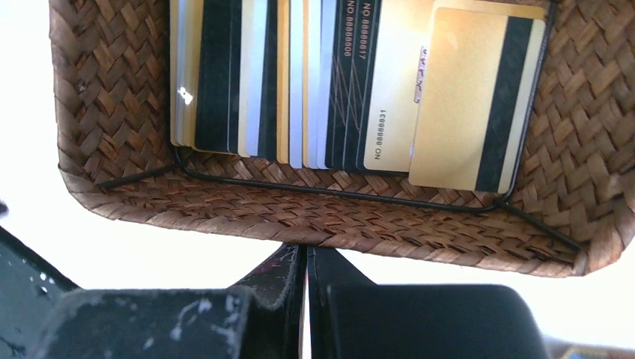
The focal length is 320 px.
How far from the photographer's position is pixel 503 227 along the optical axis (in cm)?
14.5

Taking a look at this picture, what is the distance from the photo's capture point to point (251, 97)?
0.167m

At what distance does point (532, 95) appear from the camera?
15.8cm

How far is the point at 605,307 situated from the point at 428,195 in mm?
118

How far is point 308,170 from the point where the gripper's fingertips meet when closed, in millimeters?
41

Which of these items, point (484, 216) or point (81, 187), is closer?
point (81, 187)

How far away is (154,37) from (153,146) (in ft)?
0.180

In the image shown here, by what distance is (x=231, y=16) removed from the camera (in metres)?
0.162

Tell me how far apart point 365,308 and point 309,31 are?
15.4 cm

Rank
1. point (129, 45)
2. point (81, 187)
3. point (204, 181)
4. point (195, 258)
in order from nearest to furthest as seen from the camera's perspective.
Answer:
point (81, 187)
point (129, 45)
point (204, 181)
point (195, 258)

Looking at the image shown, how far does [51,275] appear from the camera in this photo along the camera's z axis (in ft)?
0.713

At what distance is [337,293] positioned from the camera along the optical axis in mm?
34

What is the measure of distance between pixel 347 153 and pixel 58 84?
4.90 inches

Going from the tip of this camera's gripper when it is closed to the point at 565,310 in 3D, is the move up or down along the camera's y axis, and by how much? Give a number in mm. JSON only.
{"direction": "down", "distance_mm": 53}

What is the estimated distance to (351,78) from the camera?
16.2 cm

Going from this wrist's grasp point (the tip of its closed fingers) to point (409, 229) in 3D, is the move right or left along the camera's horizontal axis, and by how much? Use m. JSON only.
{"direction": "right", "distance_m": 0.041}

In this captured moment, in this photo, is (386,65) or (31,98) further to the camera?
(31,98)

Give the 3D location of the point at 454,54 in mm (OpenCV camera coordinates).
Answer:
(66, -62, 156)

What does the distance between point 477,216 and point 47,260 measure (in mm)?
272

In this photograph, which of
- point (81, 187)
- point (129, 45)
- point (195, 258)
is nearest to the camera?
point (81, 187)

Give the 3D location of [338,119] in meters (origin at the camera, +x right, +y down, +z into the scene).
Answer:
(0.011, -0.032, 0.166)

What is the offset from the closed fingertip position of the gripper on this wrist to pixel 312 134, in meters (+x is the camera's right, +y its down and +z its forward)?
(0.001, -0.045, 0.019)

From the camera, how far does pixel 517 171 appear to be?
165 millimetres

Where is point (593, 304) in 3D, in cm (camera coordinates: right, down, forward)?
(15.4, 6.9, 17.9)

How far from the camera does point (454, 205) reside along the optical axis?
17.6 centimetres
